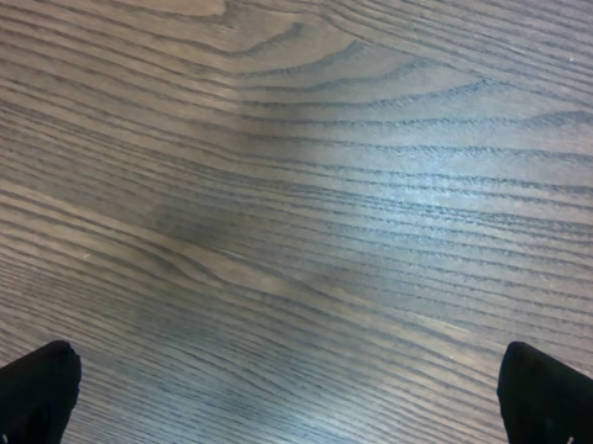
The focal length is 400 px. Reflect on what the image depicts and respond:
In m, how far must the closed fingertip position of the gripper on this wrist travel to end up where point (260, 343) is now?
0.116

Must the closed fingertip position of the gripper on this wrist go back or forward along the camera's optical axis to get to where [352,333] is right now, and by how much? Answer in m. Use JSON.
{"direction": "forward", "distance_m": 0.110}

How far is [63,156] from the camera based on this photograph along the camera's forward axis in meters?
0.203

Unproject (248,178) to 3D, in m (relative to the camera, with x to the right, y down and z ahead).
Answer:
(-0.024, -0.022, 0.201)

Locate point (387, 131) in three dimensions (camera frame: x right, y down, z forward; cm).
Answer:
(4.4, -4.4, 19.8)

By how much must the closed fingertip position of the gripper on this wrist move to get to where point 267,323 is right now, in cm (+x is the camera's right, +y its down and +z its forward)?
(-1.1, 1.8, 11.0)

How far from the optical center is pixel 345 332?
205mm

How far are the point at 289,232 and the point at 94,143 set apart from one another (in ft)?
0.362

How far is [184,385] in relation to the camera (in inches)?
8.21

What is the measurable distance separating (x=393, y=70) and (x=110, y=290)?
0.596 ft

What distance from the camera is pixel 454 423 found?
20.6cm

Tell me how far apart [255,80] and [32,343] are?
182 mm

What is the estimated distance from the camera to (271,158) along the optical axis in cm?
20.0

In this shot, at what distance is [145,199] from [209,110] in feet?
0.183

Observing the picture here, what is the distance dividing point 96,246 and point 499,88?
216mm

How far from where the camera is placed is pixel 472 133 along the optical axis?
0.197m

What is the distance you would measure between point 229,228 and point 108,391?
11.0 centimetres

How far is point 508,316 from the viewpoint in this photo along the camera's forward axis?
202 mm

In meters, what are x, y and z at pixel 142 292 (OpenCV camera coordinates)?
(-0.080, 0.037, 0.206)

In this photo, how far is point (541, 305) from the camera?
0.201m

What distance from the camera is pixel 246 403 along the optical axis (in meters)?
0.208

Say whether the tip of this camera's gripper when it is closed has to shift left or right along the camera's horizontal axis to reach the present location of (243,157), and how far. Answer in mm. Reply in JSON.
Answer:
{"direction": "left", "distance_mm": 22}
